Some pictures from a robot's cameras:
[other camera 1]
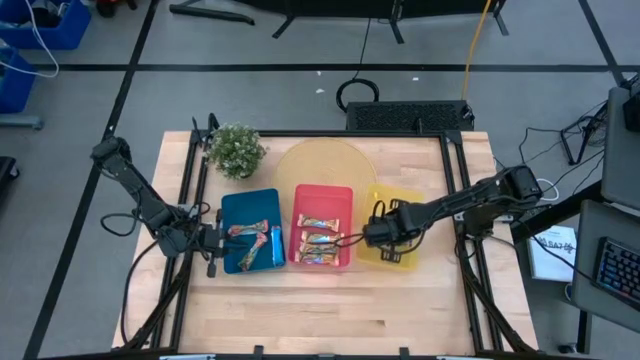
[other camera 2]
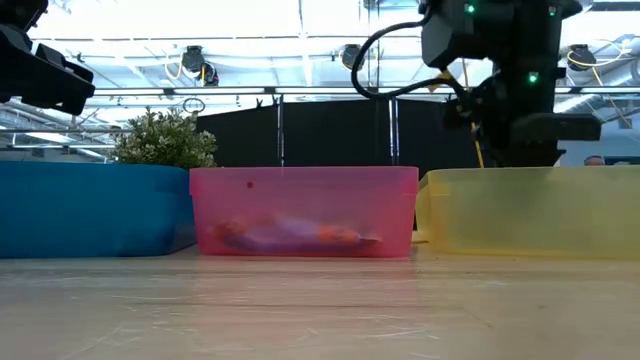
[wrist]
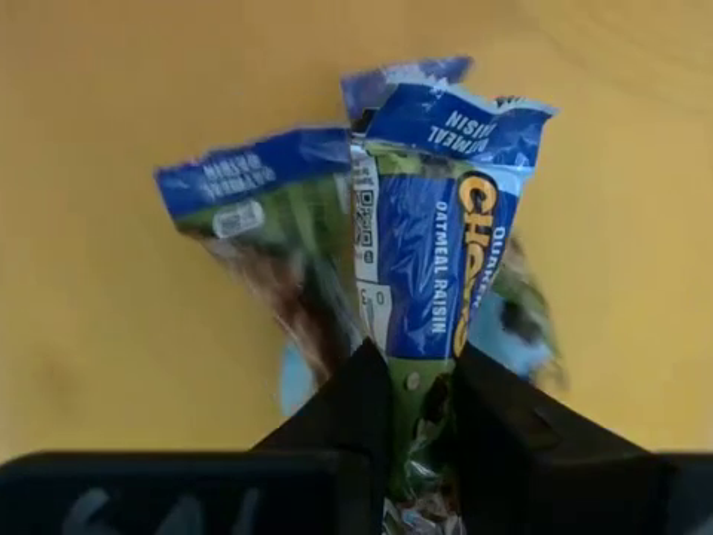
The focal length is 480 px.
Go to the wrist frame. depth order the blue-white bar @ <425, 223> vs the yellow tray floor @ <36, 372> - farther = the yellow tray floor
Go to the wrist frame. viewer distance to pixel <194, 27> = 10.8cm
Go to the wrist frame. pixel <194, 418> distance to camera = 13.4cm
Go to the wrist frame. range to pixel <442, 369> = 8.4cm
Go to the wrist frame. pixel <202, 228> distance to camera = 9.7cm
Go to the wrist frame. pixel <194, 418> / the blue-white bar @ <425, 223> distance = 9.2cm
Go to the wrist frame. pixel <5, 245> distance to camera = 11.3cm
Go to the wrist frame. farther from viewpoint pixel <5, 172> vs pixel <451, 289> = pixel <5, 172>
